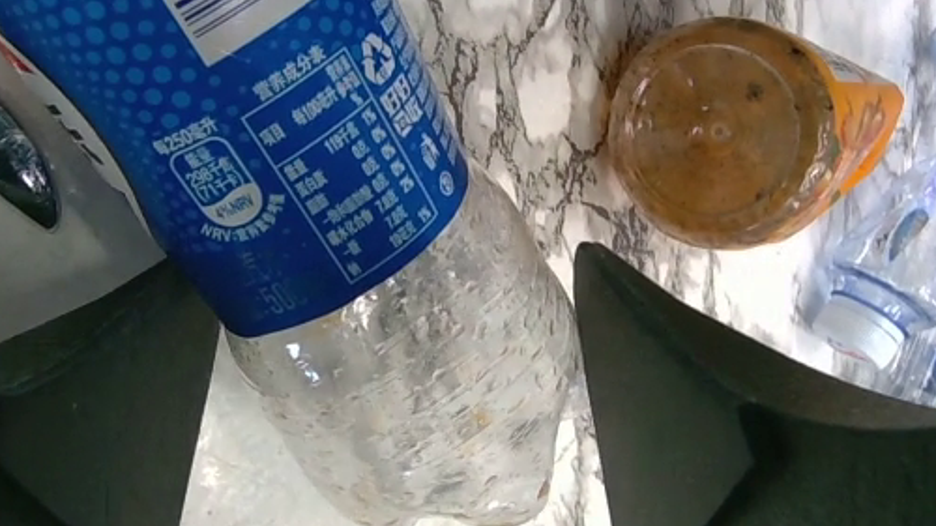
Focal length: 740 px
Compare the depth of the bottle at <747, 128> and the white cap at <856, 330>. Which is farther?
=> the white cap
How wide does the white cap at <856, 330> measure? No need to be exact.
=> around 0.02 m
